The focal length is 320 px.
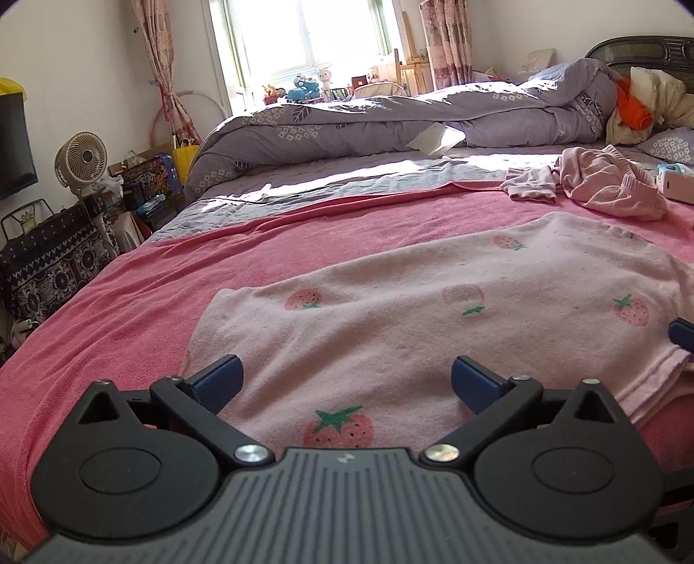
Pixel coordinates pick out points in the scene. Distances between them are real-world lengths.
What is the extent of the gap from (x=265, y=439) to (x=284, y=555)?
11.0 cm

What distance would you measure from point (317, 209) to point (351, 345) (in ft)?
1.11

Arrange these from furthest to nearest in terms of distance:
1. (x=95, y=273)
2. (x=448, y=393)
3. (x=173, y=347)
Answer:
(x=95, y=273)
(x=173, y=347)
(x=448, y=393)

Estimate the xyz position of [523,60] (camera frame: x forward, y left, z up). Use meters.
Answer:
(1.645, -1.235, 1.576)

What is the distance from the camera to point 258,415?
14.9 centimetres

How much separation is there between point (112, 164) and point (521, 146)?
2351 millimetres

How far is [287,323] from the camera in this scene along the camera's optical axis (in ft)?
0.70

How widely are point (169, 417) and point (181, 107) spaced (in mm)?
2717

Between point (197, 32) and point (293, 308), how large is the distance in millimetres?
2775

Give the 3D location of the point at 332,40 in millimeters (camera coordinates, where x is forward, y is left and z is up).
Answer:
(2487, 158, 2328)

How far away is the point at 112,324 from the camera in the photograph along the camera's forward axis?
281mm

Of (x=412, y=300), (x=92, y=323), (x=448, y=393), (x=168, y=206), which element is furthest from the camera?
(x=168, y=206)

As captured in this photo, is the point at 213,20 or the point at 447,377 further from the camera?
the point at 213,20

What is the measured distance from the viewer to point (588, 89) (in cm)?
81.1

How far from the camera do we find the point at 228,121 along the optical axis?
100.8 cm

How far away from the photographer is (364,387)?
0.495 feet

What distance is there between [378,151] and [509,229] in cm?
78.1

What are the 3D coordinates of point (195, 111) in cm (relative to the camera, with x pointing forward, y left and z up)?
(210.2, 122.0, 135.1)

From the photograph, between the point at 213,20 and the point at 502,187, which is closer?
the point at 502,187

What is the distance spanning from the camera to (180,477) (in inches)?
1.80

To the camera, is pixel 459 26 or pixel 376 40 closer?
pixel 459 26

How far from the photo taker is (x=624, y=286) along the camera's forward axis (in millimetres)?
171

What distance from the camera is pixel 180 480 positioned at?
45 millimetres
